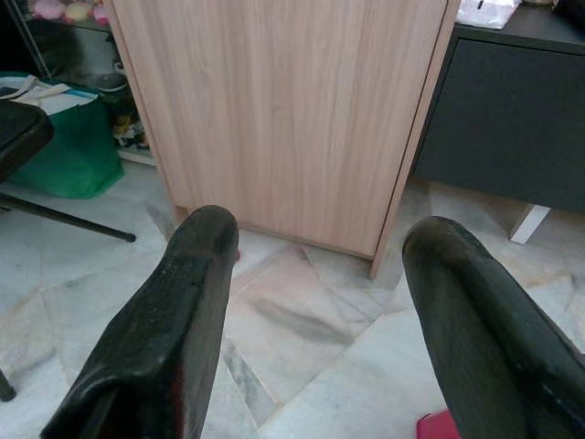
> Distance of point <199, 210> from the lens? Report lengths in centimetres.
Approximately 10.2 cm.
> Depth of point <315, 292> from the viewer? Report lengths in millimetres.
Maybe 914 mm.
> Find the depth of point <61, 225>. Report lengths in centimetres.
The camera is 103.6 cm from point <61, 225>.
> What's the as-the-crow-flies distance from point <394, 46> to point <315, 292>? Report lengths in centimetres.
They're about 57.9 cm apart.
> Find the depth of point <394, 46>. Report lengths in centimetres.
Somewhere near 53.8 cm.
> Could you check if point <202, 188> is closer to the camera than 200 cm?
yep
